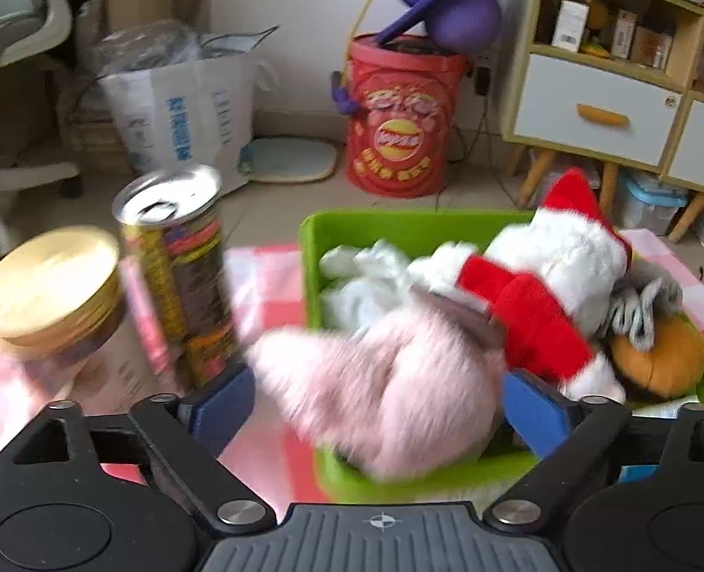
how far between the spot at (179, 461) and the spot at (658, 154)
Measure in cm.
~111.0 centimetres
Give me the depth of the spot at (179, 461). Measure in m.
0.075 metres from the camera.
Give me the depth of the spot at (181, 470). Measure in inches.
2.9 inches, roughly.
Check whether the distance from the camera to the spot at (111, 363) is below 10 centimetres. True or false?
false
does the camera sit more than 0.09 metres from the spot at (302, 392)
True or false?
true
